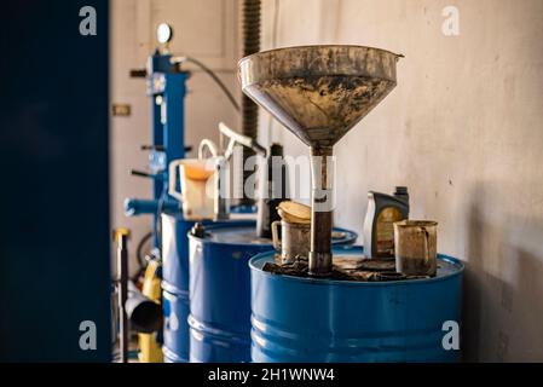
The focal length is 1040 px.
Before I go further, how long is the funnel spout @ x=321, y=211 in meters? Digits only.
=> 0.35
Please work out how wide the funnel spout @ x=321, y=211 is. Give it in meters. Digits only.
=> 0.06
Which is farther away in this picture, the metal pipe @ x=122, y=289 or the funnel spout @ x=321, y=211?
=> metal pipe
